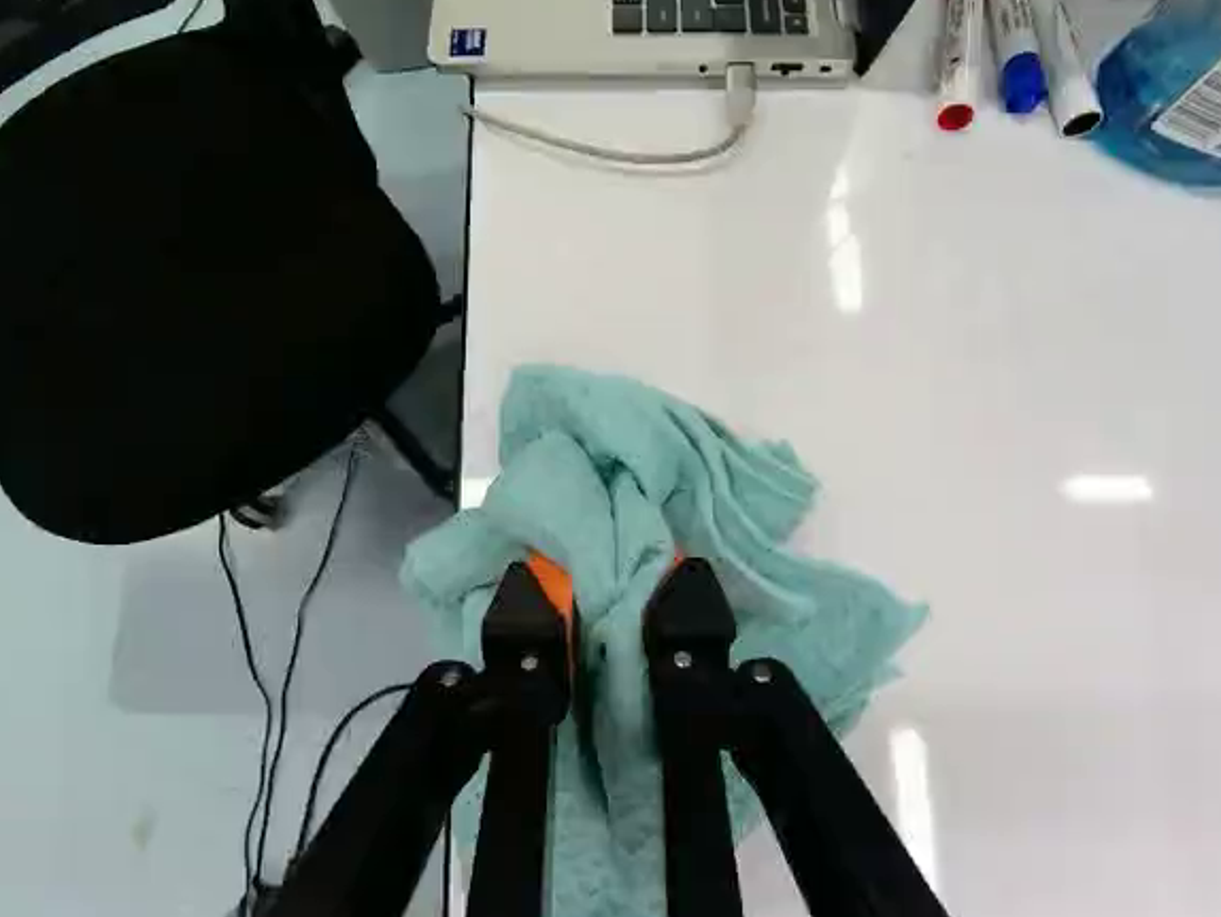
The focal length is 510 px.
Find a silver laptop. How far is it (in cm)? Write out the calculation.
Location: (530, 1)
Endpoints: (435, 5), (843, 5)
Size in pixels = 843 - 435 = 408 px
Physical size ≈ 21.5 cm
Distance from the camera = focal length * physical size / size in pixels = 510 * 21.5 / 408 = 26.9 cm
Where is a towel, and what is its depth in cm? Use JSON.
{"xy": [620, 475], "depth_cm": 14.8}
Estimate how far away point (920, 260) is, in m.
0.24
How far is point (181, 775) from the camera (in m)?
0.90
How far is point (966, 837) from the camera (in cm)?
18.7
